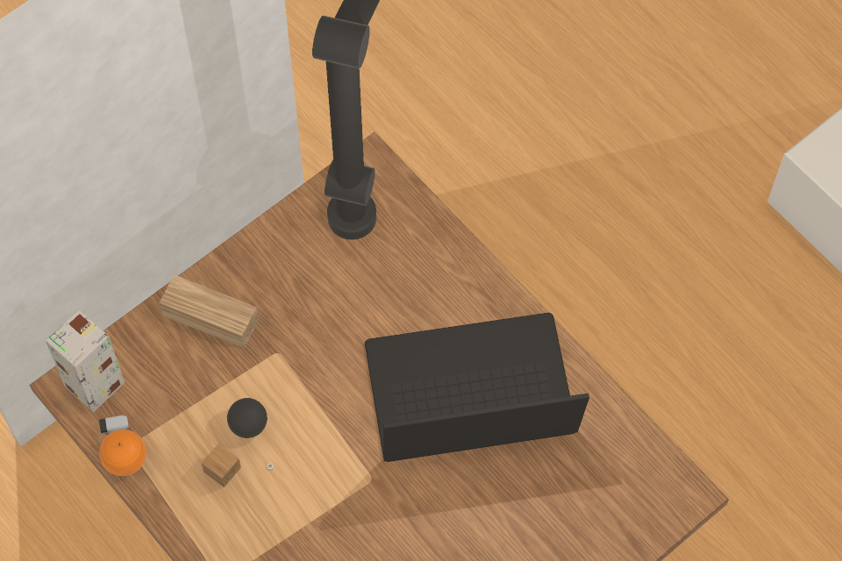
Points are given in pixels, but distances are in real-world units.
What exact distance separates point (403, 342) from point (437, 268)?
0.157 m

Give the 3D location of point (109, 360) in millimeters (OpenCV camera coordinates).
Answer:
(-509, 131, 3237)

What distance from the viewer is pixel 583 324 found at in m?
4.285

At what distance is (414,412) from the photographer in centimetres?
331.5

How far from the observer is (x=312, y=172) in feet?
14.574

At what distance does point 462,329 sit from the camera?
3381 millimetres

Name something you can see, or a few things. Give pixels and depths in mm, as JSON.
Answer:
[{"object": "cube", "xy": [221, 465], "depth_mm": 3240}, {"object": "block", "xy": [209, 311], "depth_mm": 3348}]

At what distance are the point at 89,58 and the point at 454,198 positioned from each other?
134.0cm

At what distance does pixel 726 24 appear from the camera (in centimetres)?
461.3

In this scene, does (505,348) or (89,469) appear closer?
(505,348)

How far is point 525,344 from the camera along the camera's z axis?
11.054ft

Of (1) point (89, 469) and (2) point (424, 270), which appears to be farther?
(1) point (89, 469)

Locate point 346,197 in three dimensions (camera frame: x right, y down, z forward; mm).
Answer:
(-126, -140, 3343)

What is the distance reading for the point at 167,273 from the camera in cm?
403.5

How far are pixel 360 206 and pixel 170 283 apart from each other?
1.148 feet

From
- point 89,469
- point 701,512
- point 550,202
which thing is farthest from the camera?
point 550,202

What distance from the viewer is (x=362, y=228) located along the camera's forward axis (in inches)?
135.37

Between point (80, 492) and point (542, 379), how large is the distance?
1.229 metres
